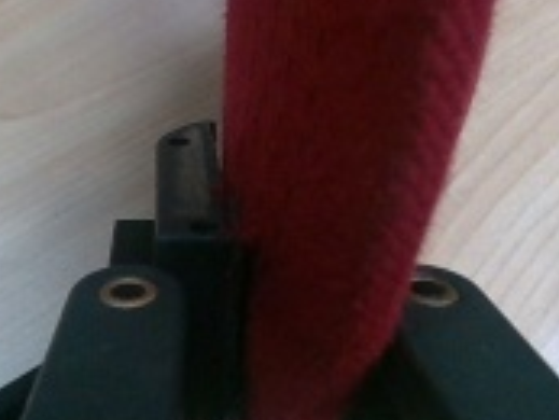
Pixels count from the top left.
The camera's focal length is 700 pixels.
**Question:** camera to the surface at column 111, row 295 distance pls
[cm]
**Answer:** I'd estimate 7.5cm.

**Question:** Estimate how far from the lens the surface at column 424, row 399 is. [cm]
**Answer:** Its depth is about 6.8cm.

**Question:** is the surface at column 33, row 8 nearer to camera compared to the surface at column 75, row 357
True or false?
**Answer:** False

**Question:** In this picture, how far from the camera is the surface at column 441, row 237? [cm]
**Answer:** Maybe 22.8cm.

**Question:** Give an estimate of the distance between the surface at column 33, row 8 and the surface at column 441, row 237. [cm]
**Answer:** Close to 16.0cm.

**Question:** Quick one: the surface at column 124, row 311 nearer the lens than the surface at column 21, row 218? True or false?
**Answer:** True

